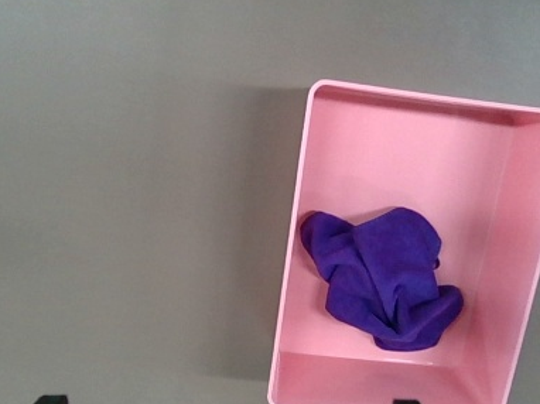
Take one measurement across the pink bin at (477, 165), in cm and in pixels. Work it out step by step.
Physical size: about 25.0 cm
Opposite edges: (289, 242), (537, 275)
Size in the image = sqrt((537 - 289)^2 + (275 - 242)^2) = 250 px
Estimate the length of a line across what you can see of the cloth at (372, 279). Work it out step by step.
Physical size: about 12.5 cm
Opposite edges: (326, 296), (437, 256)
Size in the image = sqrt((437 - 326)^2 + (296 - 256)^2) = 118 px
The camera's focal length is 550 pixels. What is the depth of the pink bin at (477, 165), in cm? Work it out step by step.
Distance from the camera = focal length * physical size / size in the image = 550 * 25.0 / 250 = 55.0 cm
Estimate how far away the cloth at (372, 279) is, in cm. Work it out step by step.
Distance from the camera = focal length * physical size / size in the image = 550 * 12.5 / 118 = 58.3 cm
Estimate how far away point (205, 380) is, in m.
0.644
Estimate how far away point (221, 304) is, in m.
0.620
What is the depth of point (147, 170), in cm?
57.6
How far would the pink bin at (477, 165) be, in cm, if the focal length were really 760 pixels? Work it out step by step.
Distance from the camera = focal length * physical size / size in the image = 760 * 25.0 / 250 = 76.0 cm
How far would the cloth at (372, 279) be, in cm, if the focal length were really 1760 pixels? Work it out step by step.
Distance from the camera = focal length * physical size / size in the image = 1760 * 12.5 / 118 = 186.4 cm
